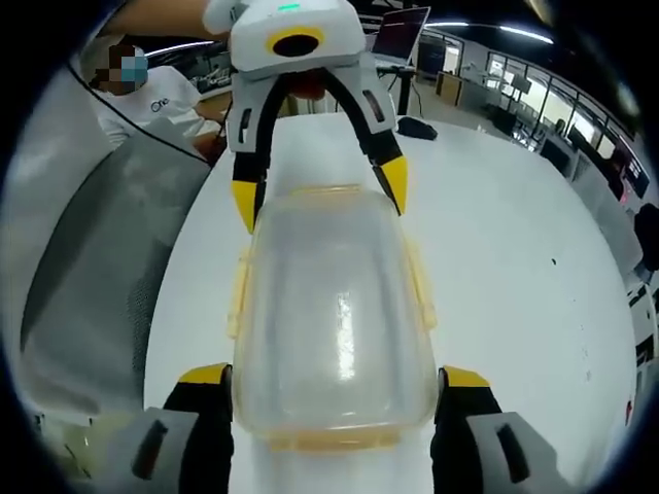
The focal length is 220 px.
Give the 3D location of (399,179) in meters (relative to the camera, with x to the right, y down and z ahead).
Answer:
(0.052, -0.064, 0.152)

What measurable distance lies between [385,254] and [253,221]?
0.10 metres

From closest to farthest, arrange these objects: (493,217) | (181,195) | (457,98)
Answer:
1. (493,217)
2. (181,195)
3. (457,98)

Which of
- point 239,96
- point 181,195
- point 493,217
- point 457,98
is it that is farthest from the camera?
point 457,98

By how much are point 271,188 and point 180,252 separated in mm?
161

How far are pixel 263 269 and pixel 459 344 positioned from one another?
19.1 cm

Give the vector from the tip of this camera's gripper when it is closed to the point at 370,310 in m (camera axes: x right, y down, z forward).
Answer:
(0.014, -0.025, 0.007)

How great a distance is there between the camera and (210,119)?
29.11 inches

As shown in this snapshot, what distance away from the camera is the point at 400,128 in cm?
39.6

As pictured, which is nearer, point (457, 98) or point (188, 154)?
point (188, 154)

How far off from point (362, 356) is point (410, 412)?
0.143 feet

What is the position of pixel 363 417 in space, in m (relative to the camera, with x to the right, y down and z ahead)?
(0.017, 0.081, 0.092)

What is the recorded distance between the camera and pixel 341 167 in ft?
1.06

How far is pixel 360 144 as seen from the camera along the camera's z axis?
143mm

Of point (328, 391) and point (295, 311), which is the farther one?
point (295, 311)

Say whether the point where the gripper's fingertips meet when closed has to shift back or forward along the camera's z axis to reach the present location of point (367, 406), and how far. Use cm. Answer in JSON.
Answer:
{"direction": "back", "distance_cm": 3.1}

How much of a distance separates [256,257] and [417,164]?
0.32 m

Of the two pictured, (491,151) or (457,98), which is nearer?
(491,151)

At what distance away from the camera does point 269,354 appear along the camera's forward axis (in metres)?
0.12

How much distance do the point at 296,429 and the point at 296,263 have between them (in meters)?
0.11

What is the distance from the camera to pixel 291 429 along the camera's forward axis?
0.288 ft

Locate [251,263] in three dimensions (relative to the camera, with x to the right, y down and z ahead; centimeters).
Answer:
(-5.6, 0.1, 14.7)

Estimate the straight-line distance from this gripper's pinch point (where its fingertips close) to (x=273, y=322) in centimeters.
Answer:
5.1

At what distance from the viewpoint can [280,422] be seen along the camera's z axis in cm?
9.0

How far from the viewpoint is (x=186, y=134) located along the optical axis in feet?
2.04

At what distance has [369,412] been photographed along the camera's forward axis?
0.09 meters

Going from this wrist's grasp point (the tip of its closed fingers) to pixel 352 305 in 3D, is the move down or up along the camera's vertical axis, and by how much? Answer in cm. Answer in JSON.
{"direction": "up", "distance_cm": 2.8}
